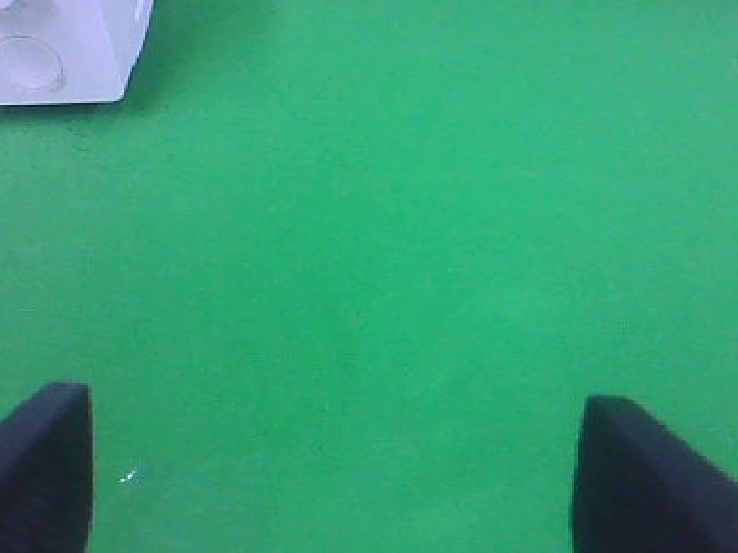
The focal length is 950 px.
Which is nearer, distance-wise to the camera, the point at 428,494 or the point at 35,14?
the point at 428,494

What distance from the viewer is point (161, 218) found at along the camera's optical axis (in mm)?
479

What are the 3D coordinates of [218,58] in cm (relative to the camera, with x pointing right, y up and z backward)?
(-9.0, 13.0, -55.8)

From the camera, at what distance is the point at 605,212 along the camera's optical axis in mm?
473

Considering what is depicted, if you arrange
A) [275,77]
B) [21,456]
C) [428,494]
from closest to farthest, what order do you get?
[21,456] < [428,494] < [275,77]

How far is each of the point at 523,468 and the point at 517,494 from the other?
1.2cm

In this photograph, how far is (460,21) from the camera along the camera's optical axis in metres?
0.571

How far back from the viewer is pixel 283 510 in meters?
0.382

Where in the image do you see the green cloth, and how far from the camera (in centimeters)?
[494, 166], 49.4 centimeters

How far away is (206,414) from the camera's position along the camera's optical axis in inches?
16.08

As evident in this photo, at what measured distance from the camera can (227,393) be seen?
0.415 m

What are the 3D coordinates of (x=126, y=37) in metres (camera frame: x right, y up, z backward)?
(-0.133, 0.132, -0.515)

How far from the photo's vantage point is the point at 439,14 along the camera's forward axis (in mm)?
577

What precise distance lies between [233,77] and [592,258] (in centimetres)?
23.2

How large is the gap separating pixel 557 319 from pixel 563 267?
30mm

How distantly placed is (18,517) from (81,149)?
1.488 ft

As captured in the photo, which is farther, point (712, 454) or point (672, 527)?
point (712, 454)

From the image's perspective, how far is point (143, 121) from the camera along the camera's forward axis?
52.5 cm
